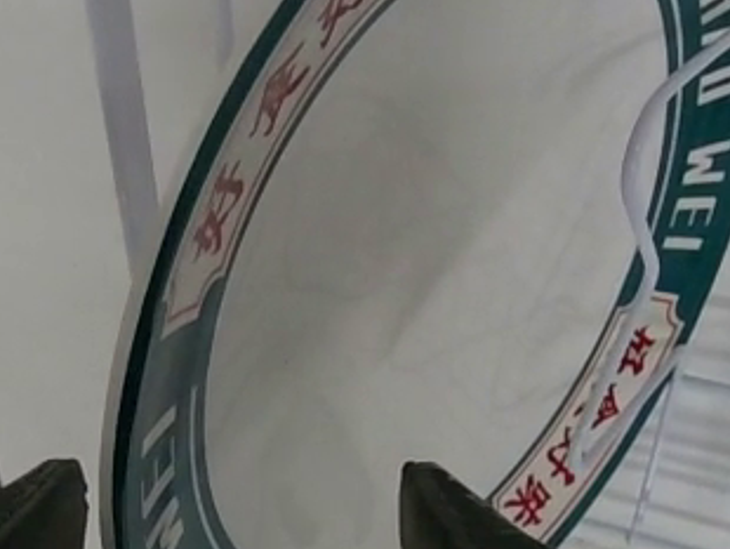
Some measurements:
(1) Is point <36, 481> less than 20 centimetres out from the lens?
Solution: yes
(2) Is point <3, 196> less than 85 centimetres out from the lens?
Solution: yes
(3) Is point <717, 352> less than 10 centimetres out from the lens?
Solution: no
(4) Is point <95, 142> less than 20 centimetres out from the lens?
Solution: no
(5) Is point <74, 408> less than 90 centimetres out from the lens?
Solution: yes
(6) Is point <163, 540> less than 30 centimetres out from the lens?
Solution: yes
